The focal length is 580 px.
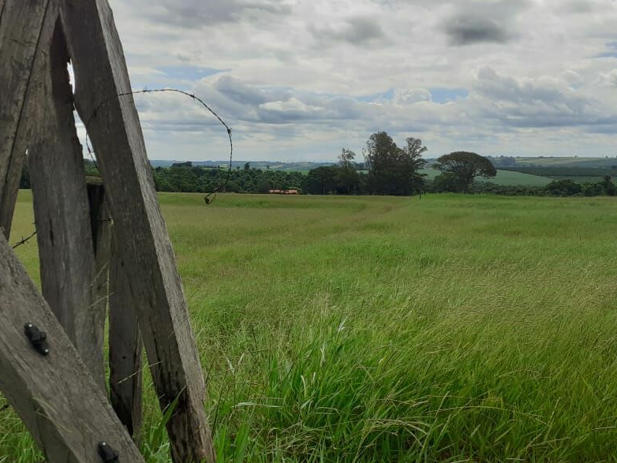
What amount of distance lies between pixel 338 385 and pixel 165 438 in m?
1.08

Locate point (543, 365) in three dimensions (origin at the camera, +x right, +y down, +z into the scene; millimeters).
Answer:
(1646, 941, 3998)

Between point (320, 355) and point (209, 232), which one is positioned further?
point (209, 232)

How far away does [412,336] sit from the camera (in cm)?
452

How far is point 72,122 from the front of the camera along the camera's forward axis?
6.46ft

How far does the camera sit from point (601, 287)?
23.7ft

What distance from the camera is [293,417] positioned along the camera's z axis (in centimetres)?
334

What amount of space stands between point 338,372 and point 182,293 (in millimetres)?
1725

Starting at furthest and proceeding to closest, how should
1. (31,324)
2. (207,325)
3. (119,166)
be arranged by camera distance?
(207,325)
(119,166)
(31,324)

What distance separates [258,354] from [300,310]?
6.47 ft

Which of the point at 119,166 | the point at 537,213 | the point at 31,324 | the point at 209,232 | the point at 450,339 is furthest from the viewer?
the point at 537,213

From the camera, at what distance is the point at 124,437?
5.81 ft

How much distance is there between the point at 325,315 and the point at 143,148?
11.2ft

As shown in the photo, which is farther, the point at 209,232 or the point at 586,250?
the point at 209,232

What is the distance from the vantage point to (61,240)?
6.39 feet

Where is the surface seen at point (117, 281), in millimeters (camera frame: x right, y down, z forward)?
(-722, 192, 2170)

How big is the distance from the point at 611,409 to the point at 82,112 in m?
3.57

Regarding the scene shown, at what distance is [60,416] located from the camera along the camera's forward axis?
1616 millimetres

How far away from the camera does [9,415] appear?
3.49 metres

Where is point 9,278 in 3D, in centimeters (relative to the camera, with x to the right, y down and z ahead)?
(-81, 13, 156)

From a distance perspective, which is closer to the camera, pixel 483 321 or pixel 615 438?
pixel 615 438

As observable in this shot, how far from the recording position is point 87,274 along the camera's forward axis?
203cm

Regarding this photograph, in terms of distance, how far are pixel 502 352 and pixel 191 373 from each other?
2.99 m
